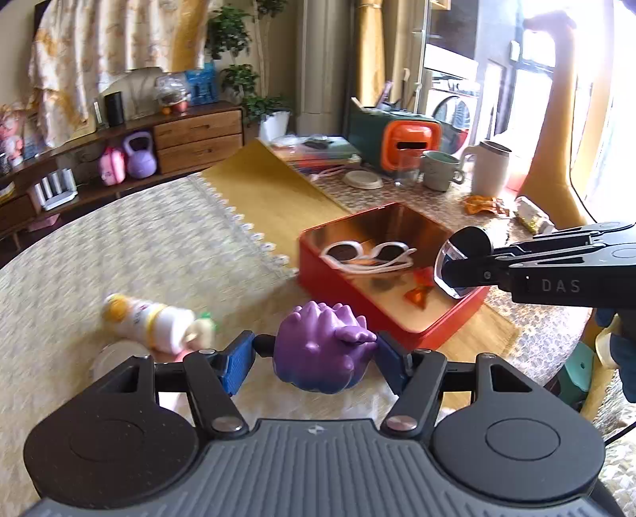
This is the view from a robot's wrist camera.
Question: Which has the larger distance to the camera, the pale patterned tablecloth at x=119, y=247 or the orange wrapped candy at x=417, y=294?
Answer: pale patterned tablecloth

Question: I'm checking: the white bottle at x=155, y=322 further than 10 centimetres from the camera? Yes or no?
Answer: Yes.

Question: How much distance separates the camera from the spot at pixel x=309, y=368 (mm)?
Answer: 124

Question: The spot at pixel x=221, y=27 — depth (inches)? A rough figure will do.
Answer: 46

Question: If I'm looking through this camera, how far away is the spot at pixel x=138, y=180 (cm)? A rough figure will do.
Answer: 141

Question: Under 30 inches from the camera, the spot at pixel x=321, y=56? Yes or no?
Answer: No.

